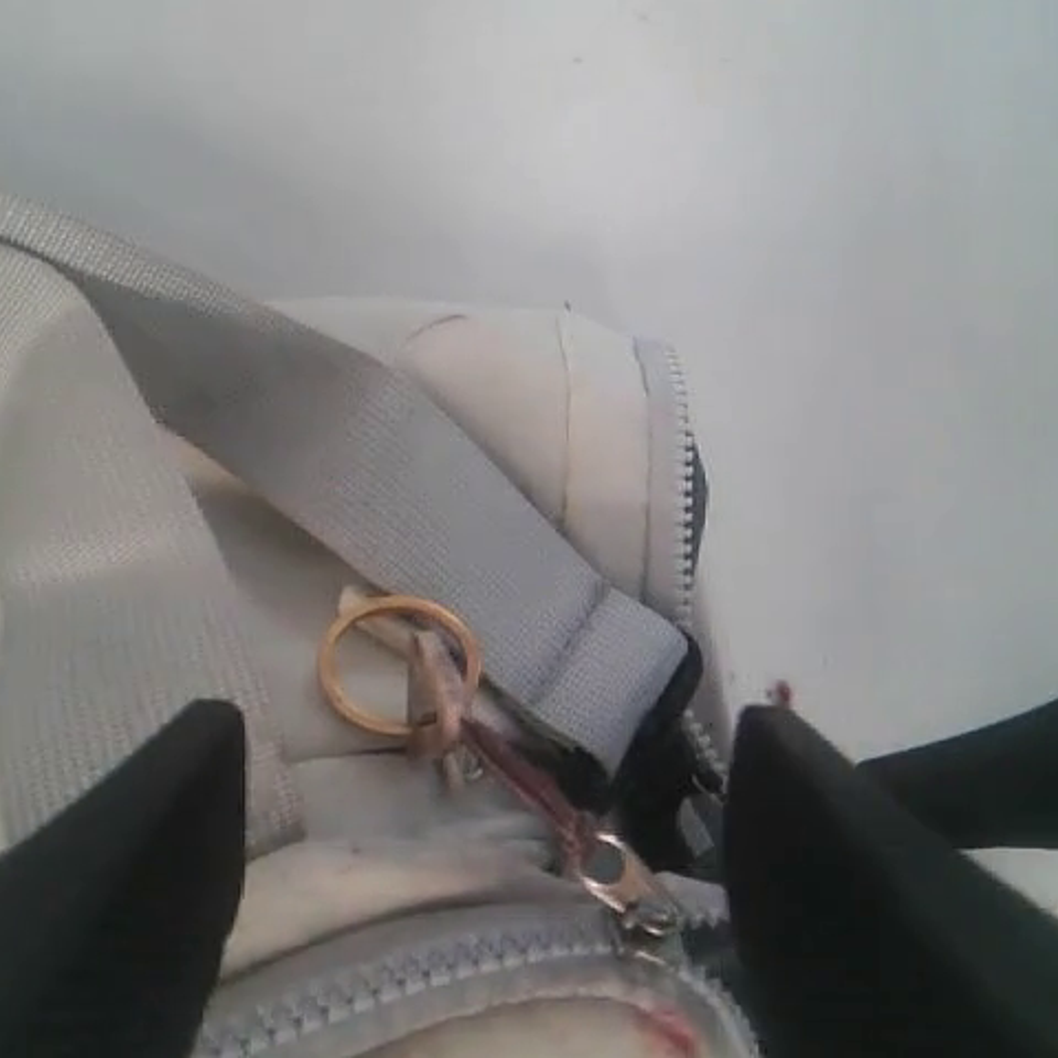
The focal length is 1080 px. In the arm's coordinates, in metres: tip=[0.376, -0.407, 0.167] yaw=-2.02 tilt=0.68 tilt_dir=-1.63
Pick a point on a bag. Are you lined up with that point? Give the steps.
Bag: at (91, 486)
Spot straight below the gripper: (83, 559)
Error right in the image ≈ -0.010 m
Error up in the image ≈ 0.021 m
Image right, in the arm's axes = (cos(yaw), sin(yaw)) = (cos(-2.02), sin(-2.02)) = (-0.434, -0.901)
Image up, in the arm's axes = (-sin(yaw), cos(yaw)) = (0.901, -0.434)
Move = error right × image right + error up × image up = -0.010 × (-0.434, -0.901) + 0.021 × (0.901, -0.434) = (0.023, 0.000) m
New position = tip + move = (0.376, -0.407) + (0.023, 0.000) = (0.399, -0.407) m
Distance to move = √(0.023² + 0.000²) = 0.023 m
Lined up (within 0.02 m)? 0.023 ≥ 0.02, so no
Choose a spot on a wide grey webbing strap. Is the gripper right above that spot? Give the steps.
Wide grey webbing strap: at (331, 435)
Spot straight below the gripper: (83, 559)
Error right in the image ≈ 0.035 m
Error up in the image ≈ 0.028 m
Image right, in the arm's axes = (cos(yaw), sin(yaw)) = (cos(-2.02), sin(-2.02)) = (-0.434, -0.901)
Image up, in the arm's axes = (-sin(yaw), cos(yaw)) = (0.901, -0.434)
Move = error right × image right + error up × image up = 0.035 × (-0.434, -0.901) + 0.028 × (0.901, -0.434) = (0.010, -0.044) m
New position = tip + move = (0.376, -0.407) + (0.010, -0.044) = (0.386, -0.451) m
Distance to move = √(0.010² + (-0.044)²) = 0.045 m
Lined up (within 0.02 m)? 0.045 ≥ 0.02, so no
